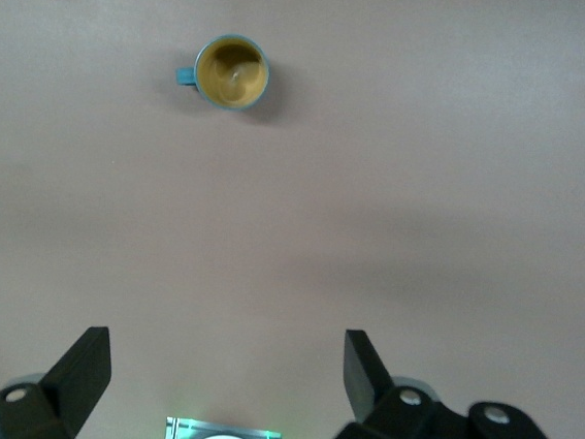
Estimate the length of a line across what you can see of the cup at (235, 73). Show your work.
Real size ≈ 9.2 cm
Opposite edges: (199, 52), (264, 91)
Size in the image = √((264 − 199)² + (91 − 52)²) = 76 px
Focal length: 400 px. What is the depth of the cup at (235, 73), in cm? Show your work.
Distance from the camera = focal length × real size ÷ size in the image = 400 × 9.2 ÷ 76 = 48.4 cm
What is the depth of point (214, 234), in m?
0.59
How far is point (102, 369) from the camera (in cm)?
14.5
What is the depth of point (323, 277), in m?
0.60
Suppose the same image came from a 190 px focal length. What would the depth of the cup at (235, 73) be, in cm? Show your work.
Distance from the camera = focal length × real size ÷ size in the image = 190 × 9.2 ÷ 76 = 23.0 cm
